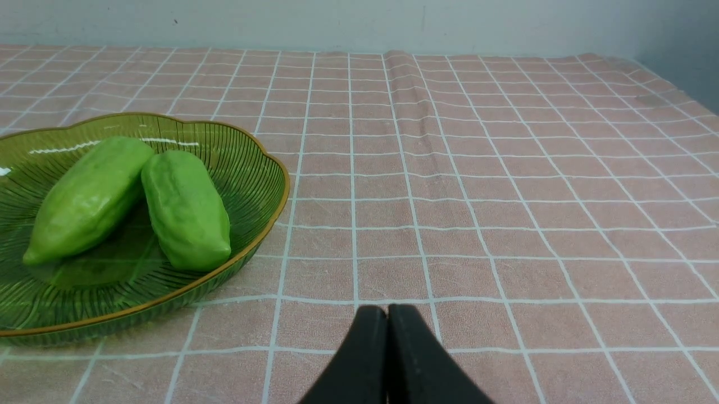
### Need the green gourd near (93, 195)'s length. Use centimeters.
11.0 cm

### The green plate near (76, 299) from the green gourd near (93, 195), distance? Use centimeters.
6.5 cm

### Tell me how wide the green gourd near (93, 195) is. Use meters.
0.045 m

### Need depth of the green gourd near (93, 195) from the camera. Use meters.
0.324 m

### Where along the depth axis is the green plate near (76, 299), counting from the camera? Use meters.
0.313 m

